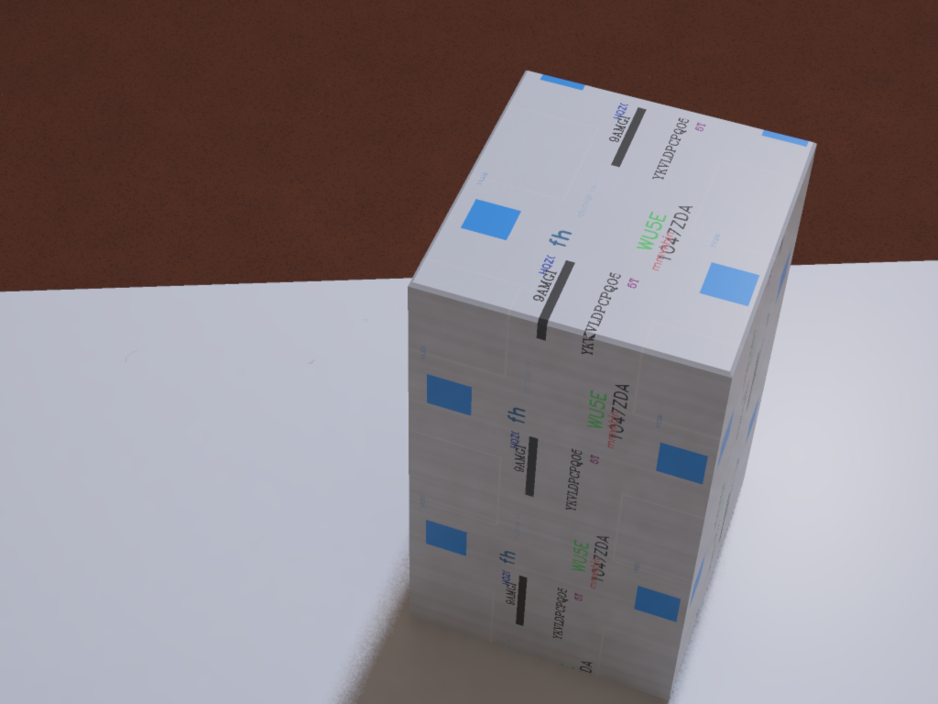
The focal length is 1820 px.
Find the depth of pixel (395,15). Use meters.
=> 1.665 meters.
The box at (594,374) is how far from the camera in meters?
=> 0.368 meters.
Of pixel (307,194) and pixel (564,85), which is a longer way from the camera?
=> Pixel (307,194).
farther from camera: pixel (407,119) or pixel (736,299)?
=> Pixel (407,119).
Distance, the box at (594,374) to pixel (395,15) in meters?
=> 1.337 meters.
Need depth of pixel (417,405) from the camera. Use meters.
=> 0.396 meters.
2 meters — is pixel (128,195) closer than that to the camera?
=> Yep.
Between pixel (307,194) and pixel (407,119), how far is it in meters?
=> 0.125 meters.
